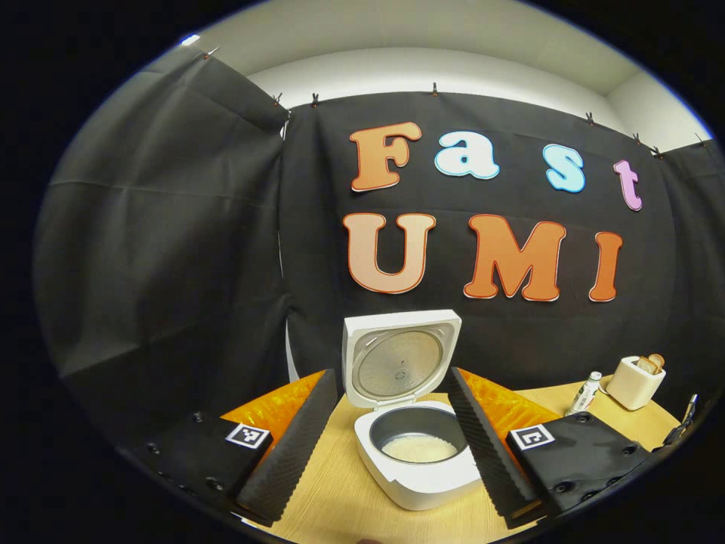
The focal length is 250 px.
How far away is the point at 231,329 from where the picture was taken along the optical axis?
0.686m

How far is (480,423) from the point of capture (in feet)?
0.252

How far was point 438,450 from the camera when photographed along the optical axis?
15.63 inches

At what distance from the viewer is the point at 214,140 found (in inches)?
22.19

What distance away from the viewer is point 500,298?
2.356 feet

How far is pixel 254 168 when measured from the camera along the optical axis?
785mm

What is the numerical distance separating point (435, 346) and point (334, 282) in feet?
1.845

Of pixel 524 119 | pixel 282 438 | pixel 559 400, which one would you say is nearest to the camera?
pixel 282 438

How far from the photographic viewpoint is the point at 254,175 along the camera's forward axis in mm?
788

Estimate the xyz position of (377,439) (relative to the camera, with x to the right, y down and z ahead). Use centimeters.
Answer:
(1.9, 42.2, 41.5)

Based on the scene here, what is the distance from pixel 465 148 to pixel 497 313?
690 millimetres

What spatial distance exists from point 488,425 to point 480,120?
1.049 metres

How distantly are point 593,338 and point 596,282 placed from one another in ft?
0.889

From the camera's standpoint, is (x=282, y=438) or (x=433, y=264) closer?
(x=282, y=438)

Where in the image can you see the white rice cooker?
[411,468]

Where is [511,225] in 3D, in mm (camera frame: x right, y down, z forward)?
(500, -184, 690)

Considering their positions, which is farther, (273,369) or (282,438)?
(273,369)

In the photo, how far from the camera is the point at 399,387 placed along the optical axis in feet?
1.517
